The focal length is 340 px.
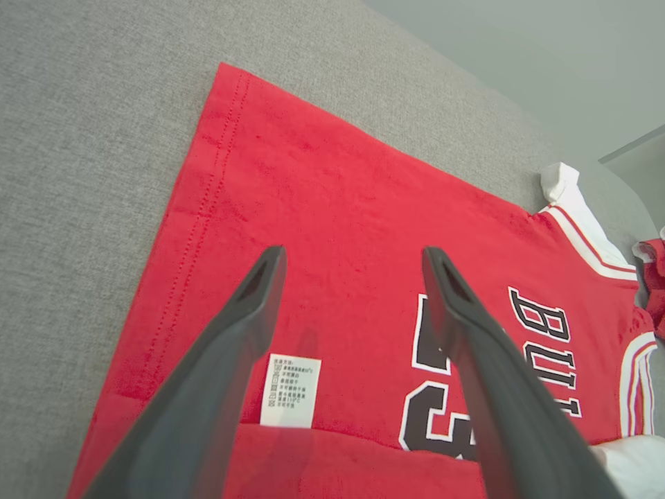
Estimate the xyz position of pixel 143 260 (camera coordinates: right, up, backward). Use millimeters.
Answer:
(-83, -5, -151)

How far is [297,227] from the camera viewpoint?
185 mm

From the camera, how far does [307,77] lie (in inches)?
9.00

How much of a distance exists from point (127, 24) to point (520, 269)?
1.001 feet

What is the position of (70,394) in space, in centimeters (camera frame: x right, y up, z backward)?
(-10.2, -5.6, -13.1)

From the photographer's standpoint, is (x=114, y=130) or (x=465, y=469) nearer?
(x=114, y=130)

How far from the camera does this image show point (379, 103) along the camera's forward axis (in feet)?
0.835

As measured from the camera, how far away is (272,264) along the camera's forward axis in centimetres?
9.7

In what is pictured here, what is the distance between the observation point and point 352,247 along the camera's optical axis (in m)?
0.197

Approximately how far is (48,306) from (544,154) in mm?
438

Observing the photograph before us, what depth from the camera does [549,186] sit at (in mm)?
309

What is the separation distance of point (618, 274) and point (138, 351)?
397 mm

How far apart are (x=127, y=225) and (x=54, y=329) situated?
0.162 feet

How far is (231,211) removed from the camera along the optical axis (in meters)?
0.171

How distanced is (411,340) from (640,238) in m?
0.427

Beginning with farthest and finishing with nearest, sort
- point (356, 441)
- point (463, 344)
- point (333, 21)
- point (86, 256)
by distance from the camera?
point (333, 21), point (356, 441), point (86, 256), point (463, 344)

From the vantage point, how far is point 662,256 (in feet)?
1.180

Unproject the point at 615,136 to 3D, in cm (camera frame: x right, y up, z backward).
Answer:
(60.5, 24.1, -68.4)

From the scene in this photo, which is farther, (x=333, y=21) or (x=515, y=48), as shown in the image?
(x=515, y=48)

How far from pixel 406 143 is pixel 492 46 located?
460 millimetres

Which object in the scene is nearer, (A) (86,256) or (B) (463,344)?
(B) (463,344)

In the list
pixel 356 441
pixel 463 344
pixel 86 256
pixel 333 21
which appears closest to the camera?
pixel 463 344

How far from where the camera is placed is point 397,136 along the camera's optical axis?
25.0 centimetres
